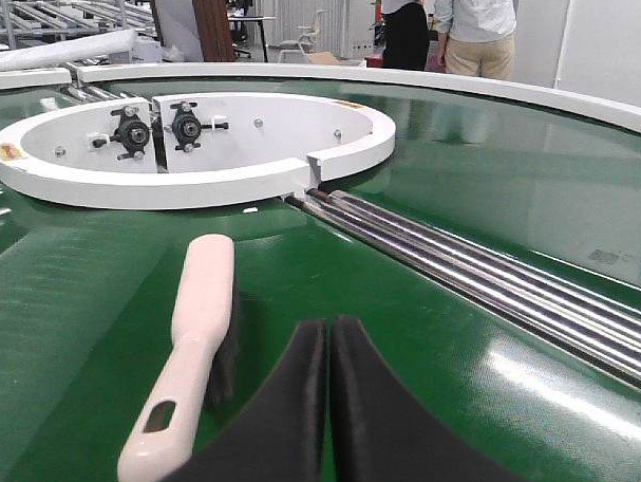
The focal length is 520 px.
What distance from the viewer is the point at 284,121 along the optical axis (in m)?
1.125

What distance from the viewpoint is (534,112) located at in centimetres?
119.2

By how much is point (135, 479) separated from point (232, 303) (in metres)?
0.193

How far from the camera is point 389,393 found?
0.277 ft

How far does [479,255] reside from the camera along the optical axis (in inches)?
21.23

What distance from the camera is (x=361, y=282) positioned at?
0.484 m

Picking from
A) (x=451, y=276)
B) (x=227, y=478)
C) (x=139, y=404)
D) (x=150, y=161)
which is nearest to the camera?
(x=227, y=478)

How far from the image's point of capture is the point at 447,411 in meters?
0.338

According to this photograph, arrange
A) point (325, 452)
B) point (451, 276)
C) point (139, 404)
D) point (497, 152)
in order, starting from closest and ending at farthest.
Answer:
point (325, 452) < point (139, 404) < point (451, 276) < point (497, 152)

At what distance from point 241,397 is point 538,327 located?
0.241 metres

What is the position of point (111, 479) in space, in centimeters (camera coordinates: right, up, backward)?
(-11.4, -13.0, -29.2)

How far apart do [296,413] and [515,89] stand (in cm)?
140.9

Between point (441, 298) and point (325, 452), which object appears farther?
point (441, 298)

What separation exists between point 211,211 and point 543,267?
37.3 cm

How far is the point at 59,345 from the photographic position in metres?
0.398

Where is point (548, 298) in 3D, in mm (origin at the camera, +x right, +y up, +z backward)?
(201, -51, -462)

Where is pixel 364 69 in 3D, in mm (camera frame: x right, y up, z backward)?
(137, 528, -1590)

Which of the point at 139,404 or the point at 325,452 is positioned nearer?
the point at 325,452

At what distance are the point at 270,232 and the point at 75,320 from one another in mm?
222

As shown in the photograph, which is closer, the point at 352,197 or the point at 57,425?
the point at 57,425

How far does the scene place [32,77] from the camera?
136.0 cm

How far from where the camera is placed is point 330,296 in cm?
46.2

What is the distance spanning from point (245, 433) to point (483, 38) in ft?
9.729
